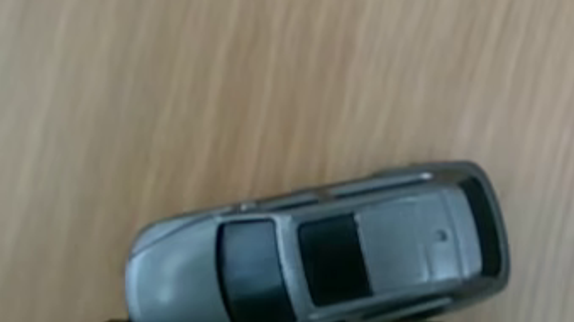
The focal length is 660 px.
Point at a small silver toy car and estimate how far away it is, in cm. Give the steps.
Position in the image: (320, 261)
Edge pixels: (127, 305), (503, 225)
Apparent size = sqrt((503 - 127)^2 + (305 - 225)^2) = 384 px
Real size ≈ 6.5 cm
Distance = focal length * real size / apparent size = 660 * 6.5 / 384 = 11.2 cm
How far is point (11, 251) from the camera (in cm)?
11.6
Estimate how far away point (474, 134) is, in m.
0.123
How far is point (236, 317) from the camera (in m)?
0.108
